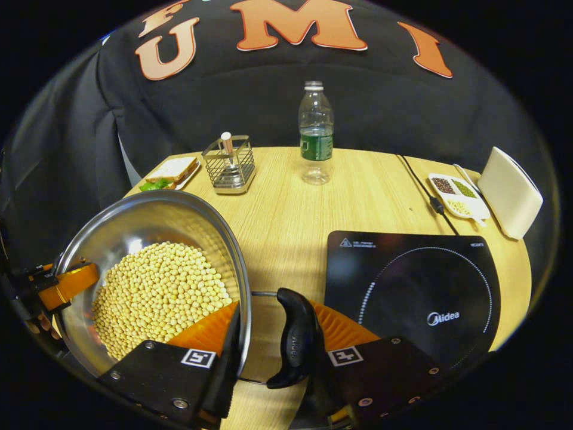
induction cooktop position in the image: (411, 292)
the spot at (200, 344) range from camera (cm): 7
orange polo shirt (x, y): not visible
